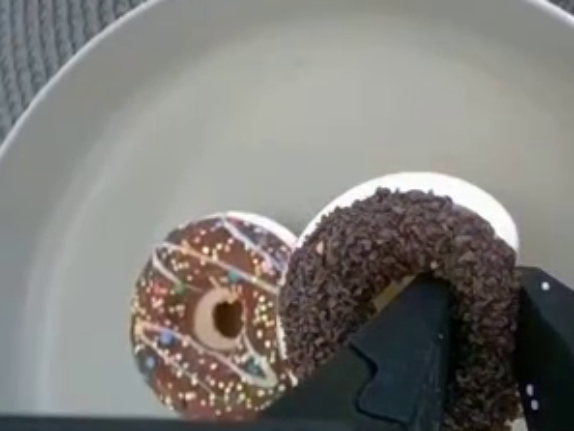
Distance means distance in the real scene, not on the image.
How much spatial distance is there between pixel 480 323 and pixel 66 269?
0.121 m

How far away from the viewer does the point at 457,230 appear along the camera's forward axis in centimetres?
9.1

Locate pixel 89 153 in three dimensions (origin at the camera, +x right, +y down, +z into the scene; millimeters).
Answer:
(-49, -16, 171)

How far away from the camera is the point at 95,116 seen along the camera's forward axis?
0.167m

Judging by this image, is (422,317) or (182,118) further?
(182,118)

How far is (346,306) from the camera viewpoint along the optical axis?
0.096 metres

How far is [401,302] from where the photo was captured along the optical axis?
90mm

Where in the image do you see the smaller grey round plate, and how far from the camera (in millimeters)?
(74, 205), 174 millimeters

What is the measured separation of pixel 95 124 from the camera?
6.63 inches

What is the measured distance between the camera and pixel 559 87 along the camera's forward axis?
12.0 centimetres

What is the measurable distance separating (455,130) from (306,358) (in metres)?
0.066

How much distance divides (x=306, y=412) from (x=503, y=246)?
0.139ft

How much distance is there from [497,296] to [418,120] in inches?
2.43

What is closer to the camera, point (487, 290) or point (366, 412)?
point (366, 412)

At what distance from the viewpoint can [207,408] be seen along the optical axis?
0.147m

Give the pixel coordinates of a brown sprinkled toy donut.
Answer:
(401, 292)

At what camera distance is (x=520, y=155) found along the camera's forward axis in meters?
0.129

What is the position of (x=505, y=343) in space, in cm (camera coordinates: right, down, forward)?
(3.2, 1.9, 8.8)

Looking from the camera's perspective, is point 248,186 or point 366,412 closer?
point 366,412
